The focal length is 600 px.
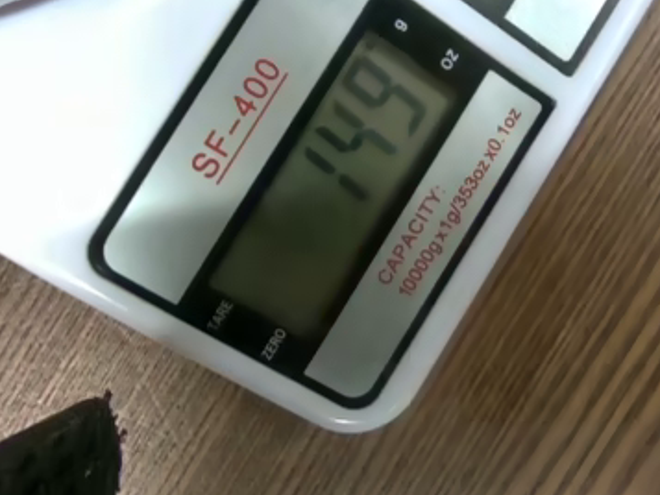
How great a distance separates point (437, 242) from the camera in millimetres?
107

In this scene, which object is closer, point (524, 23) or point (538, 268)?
point (524, 23)

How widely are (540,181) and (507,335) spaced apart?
3.6 centimetres

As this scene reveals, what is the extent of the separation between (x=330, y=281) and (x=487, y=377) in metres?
0.044

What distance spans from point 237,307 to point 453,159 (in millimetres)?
46

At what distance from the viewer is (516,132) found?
0.105 metres

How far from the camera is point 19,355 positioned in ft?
0.423

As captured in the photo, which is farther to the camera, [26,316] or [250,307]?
[26,316]

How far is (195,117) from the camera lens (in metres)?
0.102

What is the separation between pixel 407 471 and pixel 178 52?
0.305 ft

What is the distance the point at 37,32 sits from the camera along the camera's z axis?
100mm

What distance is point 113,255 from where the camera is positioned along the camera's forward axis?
0.104 m

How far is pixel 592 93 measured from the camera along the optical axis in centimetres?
10.5

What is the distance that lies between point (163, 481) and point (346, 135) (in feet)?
0.263

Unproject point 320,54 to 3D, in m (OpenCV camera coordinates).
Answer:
(-0.001, -0.033, 0.102)

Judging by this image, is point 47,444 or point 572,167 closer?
point 47,444

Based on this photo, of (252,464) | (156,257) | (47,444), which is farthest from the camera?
(252,464)

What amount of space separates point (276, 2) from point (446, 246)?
0.051m

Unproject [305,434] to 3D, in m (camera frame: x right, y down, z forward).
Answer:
(-0.005, 0.039, 0.128)

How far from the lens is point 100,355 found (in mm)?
128

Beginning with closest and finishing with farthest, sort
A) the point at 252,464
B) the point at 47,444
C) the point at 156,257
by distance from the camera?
the point at 47,444, the point at 156,257, the point at 252,464

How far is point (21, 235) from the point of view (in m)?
0.104

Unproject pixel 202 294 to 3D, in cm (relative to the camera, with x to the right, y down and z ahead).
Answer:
(-2.1, 0.8, 10.5)
